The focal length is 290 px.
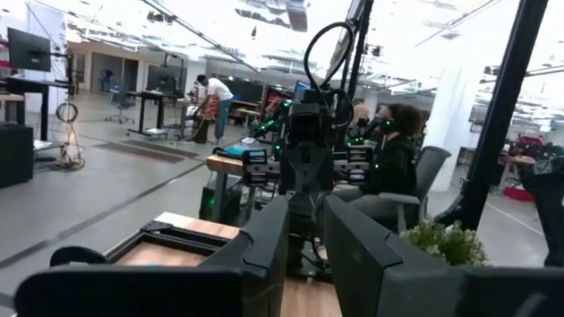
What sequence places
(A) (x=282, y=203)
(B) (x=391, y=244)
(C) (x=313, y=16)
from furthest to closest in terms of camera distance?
(C) (x=313, y=16), (A) (x=282, y=203), (B) (x=391, y=244)

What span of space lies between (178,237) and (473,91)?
512.3 centimetres

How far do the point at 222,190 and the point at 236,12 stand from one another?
4.507 meters

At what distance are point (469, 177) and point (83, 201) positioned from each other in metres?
3.387

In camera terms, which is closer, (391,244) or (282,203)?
(391,244)

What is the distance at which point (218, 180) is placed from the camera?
6.341 ft

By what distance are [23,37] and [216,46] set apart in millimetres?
2867

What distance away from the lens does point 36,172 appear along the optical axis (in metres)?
3.433

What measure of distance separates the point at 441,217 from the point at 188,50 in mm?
5960

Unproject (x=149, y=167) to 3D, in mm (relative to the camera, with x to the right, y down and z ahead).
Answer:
(-2023, 130, 4403)

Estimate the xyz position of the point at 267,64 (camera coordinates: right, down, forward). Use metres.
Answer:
(-0.280, -1.784, 5.481)

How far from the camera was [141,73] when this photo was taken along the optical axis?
18.910 ft

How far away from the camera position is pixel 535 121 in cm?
468.5

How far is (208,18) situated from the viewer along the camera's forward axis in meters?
5.486

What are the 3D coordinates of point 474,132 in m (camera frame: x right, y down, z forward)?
(3.154, -0.434, 4.703)

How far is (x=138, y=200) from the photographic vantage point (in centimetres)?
320.1

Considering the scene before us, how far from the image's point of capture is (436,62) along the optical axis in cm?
495.4

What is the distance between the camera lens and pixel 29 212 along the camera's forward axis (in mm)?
2561

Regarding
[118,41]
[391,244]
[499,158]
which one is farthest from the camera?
[118,41]

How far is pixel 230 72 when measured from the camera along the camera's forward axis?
5.704m

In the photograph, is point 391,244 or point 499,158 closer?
point 391,244

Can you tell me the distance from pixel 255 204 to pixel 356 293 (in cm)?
276.0
